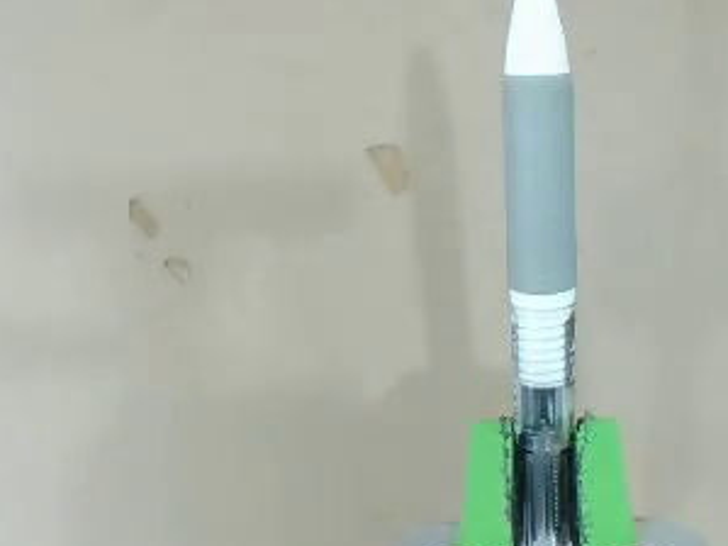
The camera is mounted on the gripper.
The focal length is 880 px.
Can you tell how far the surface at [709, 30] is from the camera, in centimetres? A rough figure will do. It's 19 centimetres away.
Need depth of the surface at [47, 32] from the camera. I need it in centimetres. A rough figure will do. About 20 centimetres from the camera.
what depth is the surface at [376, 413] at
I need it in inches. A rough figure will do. Around 8 inches.
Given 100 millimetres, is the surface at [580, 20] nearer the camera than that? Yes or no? no
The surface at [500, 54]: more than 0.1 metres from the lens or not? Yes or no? yes
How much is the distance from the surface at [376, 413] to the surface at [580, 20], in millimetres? Straight line: 103 millimetres.
